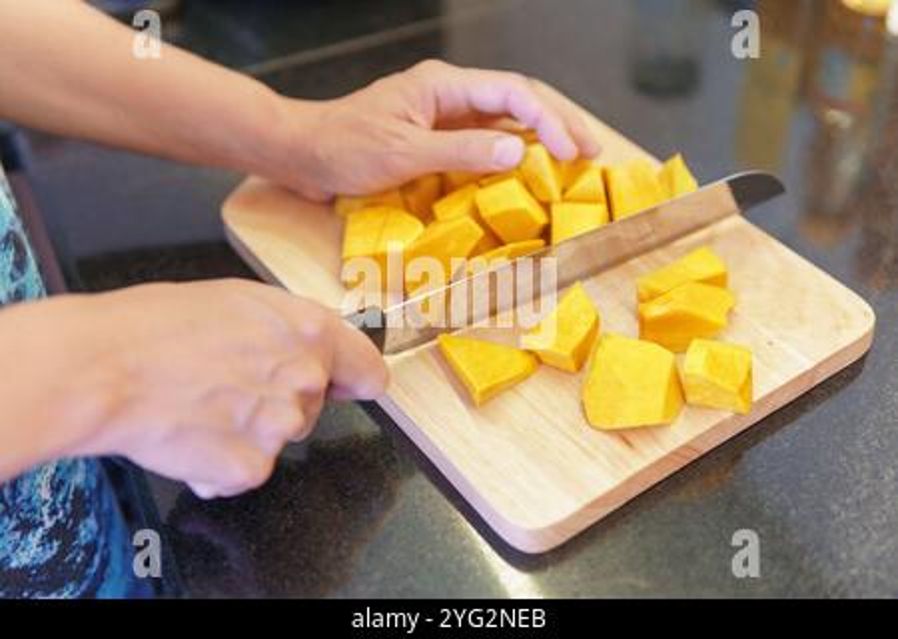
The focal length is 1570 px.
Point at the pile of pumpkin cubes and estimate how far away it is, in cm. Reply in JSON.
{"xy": [499, 210], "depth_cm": 79.2}
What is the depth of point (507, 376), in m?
0.73
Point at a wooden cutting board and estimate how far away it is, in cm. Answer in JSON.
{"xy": [541, 414], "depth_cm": 72.7}
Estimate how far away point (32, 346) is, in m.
0.61
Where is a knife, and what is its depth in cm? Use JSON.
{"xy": [567, 260], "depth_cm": 78.2}
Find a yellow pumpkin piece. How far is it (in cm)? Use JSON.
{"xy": [631, 384], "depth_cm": 71.9}
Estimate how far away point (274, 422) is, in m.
0.65
